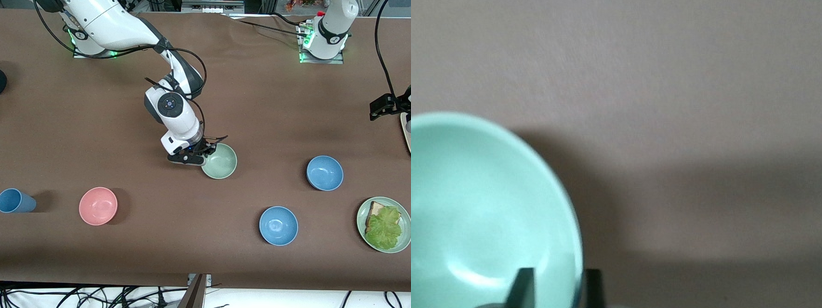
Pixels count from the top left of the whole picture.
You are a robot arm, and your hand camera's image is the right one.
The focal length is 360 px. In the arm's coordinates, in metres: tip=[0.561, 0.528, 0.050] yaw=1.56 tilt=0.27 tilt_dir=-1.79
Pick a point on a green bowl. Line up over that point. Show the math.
Green bowl: pixel (443, 213)
Going straight down, the gripper lands at: (570, 278)
Gap right in the image: about -0.079 m
Gap up in the image: about 0.027 m
Image right, in the arm's axes = (cos(yaw), sin(yaw)) = (cos(1.56), sin(1.56)) = (0.011, 1.000)
Image up, in the arm's axes = (-sin(yaw), cos(yaw)) = (-1.000, 0.011)
Move = gap right * image right + gap up * image up = -0.079 * (0.011, 1.000) + 0.027 * (-1.000, 0.011) = (-0.028, -0.079) m
Target = tip + move = (0.561, 0.528) + (-0.028, -0.079) = (0.533, 0.449) m
Distance to move = sqrt((-0.028)^2 + (-0.079)^2) = 0.084 m
Lined up to begin with (within 0.02 m)? 0.084 >= 0.02, so no
